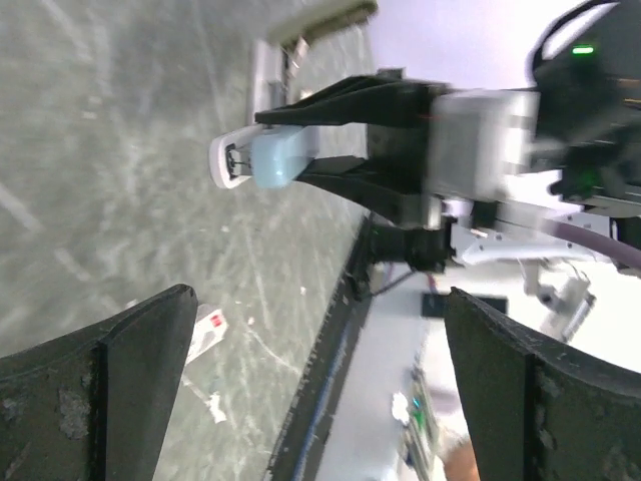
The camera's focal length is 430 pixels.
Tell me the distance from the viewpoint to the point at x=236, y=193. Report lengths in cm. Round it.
39 cm
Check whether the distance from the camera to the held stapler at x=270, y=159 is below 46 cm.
yes
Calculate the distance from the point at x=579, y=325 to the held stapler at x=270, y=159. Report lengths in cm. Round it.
85 cm
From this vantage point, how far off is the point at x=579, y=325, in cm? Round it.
84 cm
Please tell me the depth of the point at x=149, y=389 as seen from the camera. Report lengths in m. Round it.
0.11 m
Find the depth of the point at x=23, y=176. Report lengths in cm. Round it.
23 cm
